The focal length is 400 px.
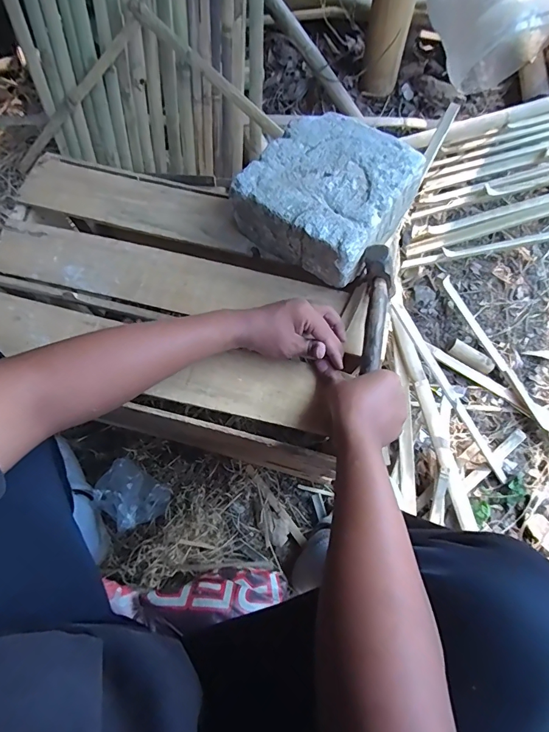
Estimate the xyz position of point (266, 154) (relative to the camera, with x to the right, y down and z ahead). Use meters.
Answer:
(-0.011, -0.285, 0.535)

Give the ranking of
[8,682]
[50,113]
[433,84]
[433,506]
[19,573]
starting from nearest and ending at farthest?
[8,682], [19,573], [433,506], [50,113], [433,84]

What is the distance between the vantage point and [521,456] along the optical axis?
841mm

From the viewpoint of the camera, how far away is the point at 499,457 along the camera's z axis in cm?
82.8

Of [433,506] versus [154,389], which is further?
[433,506]

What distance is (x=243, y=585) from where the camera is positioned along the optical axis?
1.873 ft

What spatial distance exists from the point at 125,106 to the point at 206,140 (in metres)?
0.181

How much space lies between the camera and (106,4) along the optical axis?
732 mm

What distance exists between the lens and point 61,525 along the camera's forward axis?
49.0cm

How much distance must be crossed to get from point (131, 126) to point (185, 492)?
80.6cm

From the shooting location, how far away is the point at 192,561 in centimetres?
73.5

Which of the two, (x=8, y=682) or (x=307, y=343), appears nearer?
(x=8, y=682)

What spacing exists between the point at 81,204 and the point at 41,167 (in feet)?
0.340

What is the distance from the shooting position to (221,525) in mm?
779

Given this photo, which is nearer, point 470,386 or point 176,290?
point 176,290

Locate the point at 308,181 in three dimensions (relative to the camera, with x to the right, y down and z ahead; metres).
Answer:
(0.044, -0.239, 0.516)

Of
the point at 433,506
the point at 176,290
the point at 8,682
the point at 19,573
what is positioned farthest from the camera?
the point at 433,506

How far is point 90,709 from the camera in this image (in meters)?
0.240

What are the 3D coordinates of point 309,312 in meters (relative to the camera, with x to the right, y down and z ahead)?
(0.044, -0.066, 0.494)

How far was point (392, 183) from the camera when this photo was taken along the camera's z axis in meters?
0.506

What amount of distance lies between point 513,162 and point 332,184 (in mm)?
616

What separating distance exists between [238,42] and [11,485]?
858 mm

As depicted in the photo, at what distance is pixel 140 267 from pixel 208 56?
0.522 m
